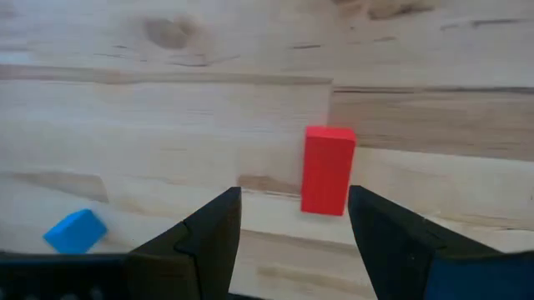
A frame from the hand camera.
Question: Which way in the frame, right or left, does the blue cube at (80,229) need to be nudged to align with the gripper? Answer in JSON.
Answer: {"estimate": "right"}

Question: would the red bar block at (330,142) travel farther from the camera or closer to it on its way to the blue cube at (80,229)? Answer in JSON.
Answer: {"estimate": "farther"}

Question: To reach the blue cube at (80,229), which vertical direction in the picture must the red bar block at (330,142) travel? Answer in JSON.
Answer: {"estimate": "down"}

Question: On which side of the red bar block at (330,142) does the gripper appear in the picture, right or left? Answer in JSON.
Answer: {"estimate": "left"}

